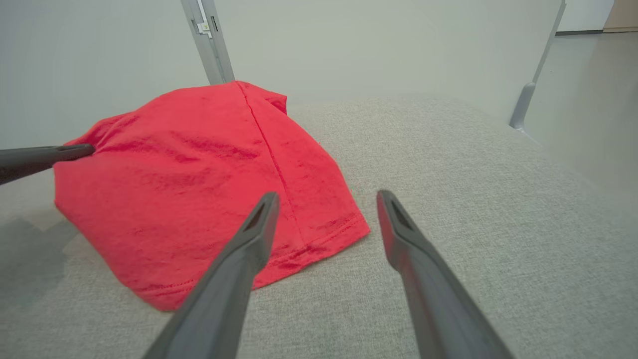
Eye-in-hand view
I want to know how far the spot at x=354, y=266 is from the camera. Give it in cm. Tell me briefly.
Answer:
Close to 18.6 cm.
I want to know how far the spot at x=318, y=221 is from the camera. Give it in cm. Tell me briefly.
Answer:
Close to 20.7 cm.
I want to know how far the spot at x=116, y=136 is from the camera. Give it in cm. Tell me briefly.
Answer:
Close to 23.8 cm.
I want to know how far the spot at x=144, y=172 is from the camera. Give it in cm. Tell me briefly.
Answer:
Close to 20.9 cm.
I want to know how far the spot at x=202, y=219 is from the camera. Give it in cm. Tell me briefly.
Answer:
Close to 20.1 cm.
